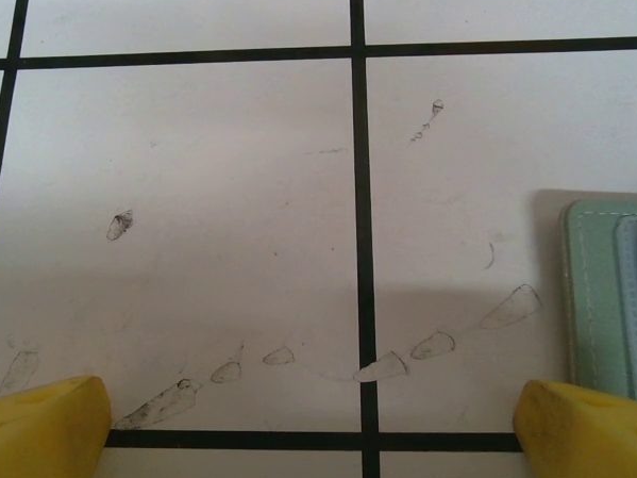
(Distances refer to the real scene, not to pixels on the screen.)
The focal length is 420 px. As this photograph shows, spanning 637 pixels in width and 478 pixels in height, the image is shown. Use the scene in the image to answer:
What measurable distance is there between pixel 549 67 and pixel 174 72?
102 millimetres

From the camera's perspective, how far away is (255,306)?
0.10 meters

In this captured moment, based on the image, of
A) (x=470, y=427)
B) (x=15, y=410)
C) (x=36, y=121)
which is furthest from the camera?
(x=36, y=121)

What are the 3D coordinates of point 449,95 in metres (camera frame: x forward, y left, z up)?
(0.113, -0.035, 0.038)

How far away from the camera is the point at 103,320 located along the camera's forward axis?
0.10 metres

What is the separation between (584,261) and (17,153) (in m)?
0.15

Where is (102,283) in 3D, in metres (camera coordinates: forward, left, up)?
(0.104, 0.054, -0.011)

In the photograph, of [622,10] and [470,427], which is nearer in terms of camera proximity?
[470,427]

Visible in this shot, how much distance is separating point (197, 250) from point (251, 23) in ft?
0.22

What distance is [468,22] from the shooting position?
0.387ft

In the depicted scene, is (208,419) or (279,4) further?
(279,4)

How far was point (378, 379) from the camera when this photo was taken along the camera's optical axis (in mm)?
97

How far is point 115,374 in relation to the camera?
0.10 m

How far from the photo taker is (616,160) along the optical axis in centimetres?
10.7

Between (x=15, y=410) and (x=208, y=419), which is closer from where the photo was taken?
(x=15, y=410)

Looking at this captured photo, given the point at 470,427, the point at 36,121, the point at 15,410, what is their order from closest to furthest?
1. the point at 15,410
2. the point at 470,427
3. the point at 36,121

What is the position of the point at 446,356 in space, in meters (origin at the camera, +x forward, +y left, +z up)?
(0.098, -0.030, -0.027)

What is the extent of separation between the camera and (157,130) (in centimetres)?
11.3

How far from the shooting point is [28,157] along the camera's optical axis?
0.11m

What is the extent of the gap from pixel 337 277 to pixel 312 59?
0.06 metres

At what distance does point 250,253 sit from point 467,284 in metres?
0.05

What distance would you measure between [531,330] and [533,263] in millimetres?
16

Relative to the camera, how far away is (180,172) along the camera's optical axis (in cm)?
11.0
